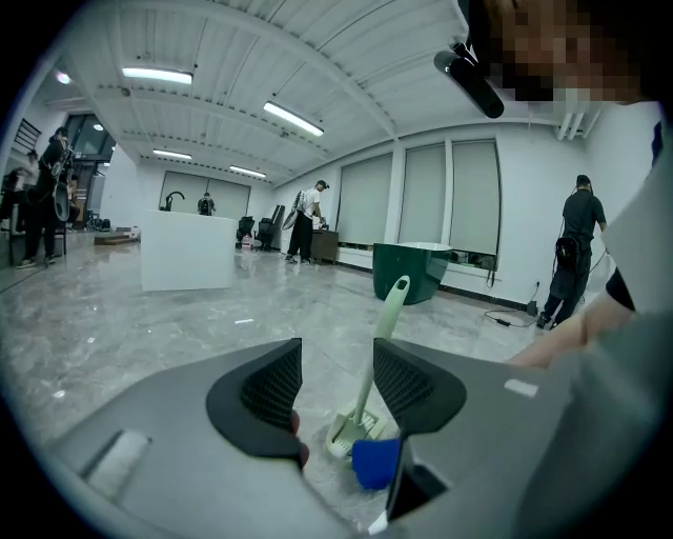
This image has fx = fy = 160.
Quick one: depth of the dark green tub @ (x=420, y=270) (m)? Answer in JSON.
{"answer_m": 1.230}
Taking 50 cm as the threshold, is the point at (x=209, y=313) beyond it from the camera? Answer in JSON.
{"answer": true}
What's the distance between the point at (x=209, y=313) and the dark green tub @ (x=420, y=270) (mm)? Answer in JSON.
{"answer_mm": 1504}
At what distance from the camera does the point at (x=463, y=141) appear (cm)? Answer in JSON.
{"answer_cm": 186.6}
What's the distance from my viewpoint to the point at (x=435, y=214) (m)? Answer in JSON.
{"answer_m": 2.346}
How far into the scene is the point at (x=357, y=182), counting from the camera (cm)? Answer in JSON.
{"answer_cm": 347.9}
